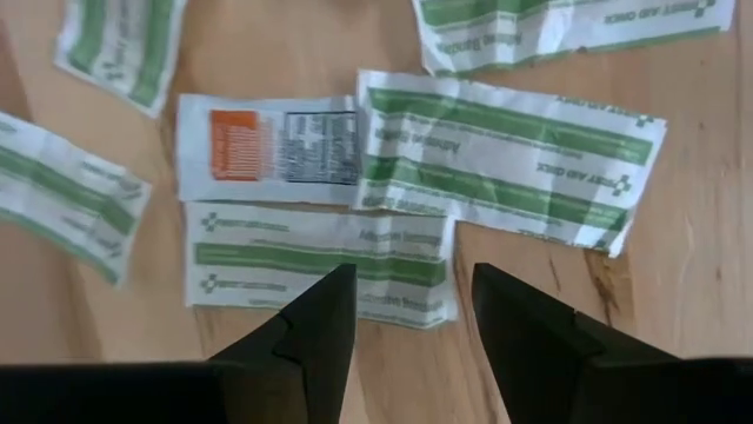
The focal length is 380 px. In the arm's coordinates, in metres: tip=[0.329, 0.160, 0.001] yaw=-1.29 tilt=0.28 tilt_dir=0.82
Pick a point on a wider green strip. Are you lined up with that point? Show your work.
Wider green strip: pixel (506, 154)
Where the gripper would land: (421, 271)
Error right in the picture ≈ 0.023 m
Error up in the picture ≈ 0.034 m
Picture right, in the arm's axes = (cos(yaw), sin(yaw)) = (cos(-1.29), sin(-1.29)) = (0.277, -0.961)
Picture up, in the arm's axes = (-sin(yaw), cos(yaw)) = (0.961, 0.277)
Move = error right · picture right + error up · picture up = 0.023 · (0.277, -0.961) + 0.034 · (0.961, 0.277) = (0.039, -0.013) m
Target = tip + move = (0.329, 0.160) + (0.039, -0.013) = (0.368, 0.147) m
Distance to move = √(0.039² + (-0.013)²) = 0.041 m
Lined up (within 0.02 m)? 0.041 ≥ 0.02, so no
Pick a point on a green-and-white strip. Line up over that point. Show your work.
Green-and-white strip: pixel (319, 265)
Where the gripper would land: (421, 271)
Error right in the picture ≈ -0.031 m
Error up in the picture ≈ 0.001 m
Picture right, in the arm's axes = (cos(yaw), sin(yaw)) = (cos(-1.29), sin(-1.29)) = (0.277, -0.961)
Picture up, in the arm's axes = (-sin(yaw), cos(yaw)) = (0.961, 0.277)
Move = error right · picture right + error up · picture up = -0.031 · (0.277, -0.961) + 0.001 · (0.961, 0.277) = (-0.008, 0.030) m
Target = tip + move = (0.329, 0.160) + (-0.008, 0.030) = (0.321, 0.190) m
Distance to move = √((-0.008)² + 0.030²) = 0.031 m
Lined up before the move (within 0.02 m)? 0.031 ≥ 0.02, so no
